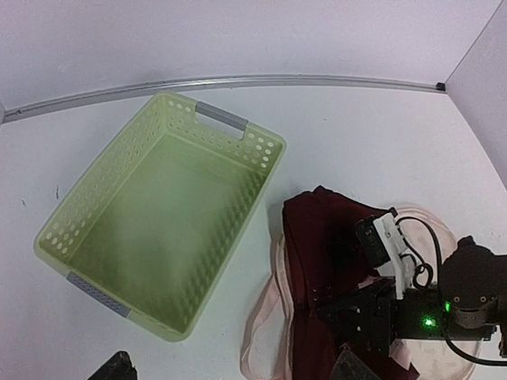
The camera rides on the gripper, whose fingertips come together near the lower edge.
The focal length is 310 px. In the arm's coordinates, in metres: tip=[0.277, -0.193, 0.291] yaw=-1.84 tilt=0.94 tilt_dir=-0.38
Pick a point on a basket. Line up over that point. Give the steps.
Basket: pixel (143, 234)
Going straight down, the gripper lands at: (202, 365)
Offset right in the image ~ -0.086 m
Offset up in the image ~ 0.169 m
Image right, in the arm's axes = (cos(yaw), sin(yaw)) = (cos(-1.84), sin(-1.84)) = (-0.266, -0.964)
Image up, in the arm's axes = (-sin(yaw), cos(yaw)) = (0.964, -0.266)
Move = offset right * image right + offset up * image up = -0.086 * (-0.266, -0.964) + 0.169 * (0.964, -0.266) = (0.186, 0.038) m
Target = tip + move = (0.277, -0.193) + (0.186, 0.038) = (0.463, -0.155) m
Length of the move = sqrt(0.186**2 + 0.038**2) = 0.190 m
Lined up to begin with (within 0.02 m)? 0.190 >= 0.02, so no
